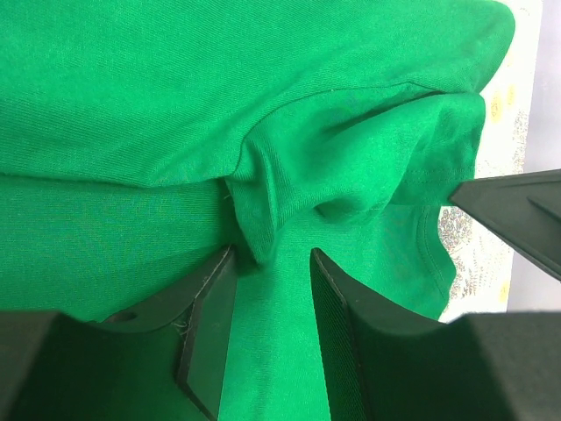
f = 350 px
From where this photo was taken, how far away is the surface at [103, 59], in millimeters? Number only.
105
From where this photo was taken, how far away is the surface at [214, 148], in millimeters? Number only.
128
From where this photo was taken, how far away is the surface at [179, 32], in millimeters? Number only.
119
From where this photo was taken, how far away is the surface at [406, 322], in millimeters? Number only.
70
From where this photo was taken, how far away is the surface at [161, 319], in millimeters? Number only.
72
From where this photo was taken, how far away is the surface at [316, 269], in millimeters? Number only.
119
